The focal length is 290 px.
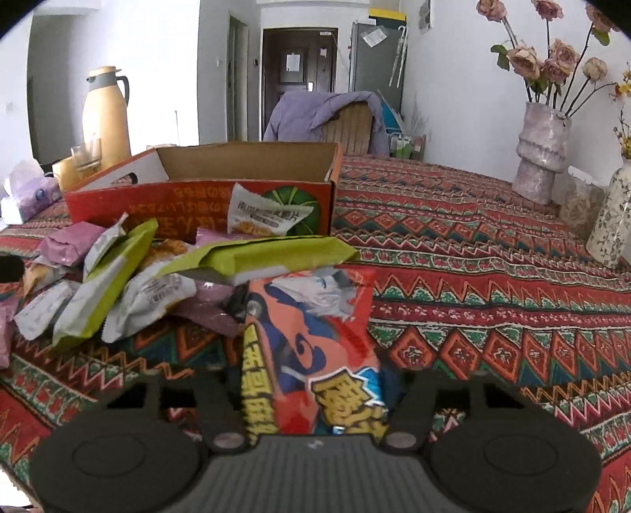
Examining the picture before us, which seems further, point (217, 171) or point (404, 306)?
point (217, 171)

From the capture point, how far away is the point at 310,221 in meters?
0.246

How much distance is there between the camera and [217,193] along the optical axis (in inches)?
9.30

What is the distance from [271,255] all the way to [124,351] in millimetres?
121

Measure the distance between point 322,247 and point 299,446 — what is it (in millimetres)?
162

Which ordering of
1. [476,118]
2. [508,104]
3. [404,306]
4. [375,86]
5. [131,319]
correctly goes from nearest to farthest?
[131,319] → [404,306] → [508,104] → [476,118] → [375,86]

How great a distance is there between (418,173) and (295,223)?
1.496 ft

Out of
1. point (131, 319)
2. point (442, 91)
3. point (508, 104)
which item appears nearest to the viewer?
point (131, 319)

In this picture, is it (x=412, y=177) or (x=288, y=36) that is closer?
(x=412, y=177)

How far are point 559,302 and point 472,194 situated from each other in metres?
0.331

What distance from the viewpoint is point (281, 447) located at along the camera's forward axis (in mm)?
54

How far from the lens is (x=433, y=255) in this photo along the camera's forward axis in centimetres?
28.3

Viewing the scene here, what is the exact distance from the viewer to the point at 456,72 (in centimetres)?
113.0

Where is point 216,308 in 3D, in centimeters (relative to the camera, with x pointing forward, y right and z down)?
(17.8, -6.3, 1.5)

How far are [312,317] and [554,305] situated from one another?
257mm

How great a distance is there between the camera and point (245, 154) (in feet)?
1.389

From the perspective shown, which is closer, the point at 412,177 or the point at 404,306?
the point at 404,306

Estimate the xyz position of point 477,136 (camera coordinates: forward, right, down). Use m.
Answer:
(1.028, 0.706, -0.653)

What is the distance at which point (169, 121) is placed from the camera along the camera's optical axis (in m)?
2.313

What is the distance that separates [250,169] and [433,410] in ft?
1.479

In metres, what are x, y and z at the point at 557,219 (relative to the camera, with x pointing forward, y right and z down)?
(0.437, 0.492, -0.133)

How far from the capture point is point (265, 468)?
0.155ft

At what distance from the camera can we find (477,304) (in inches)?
8.63
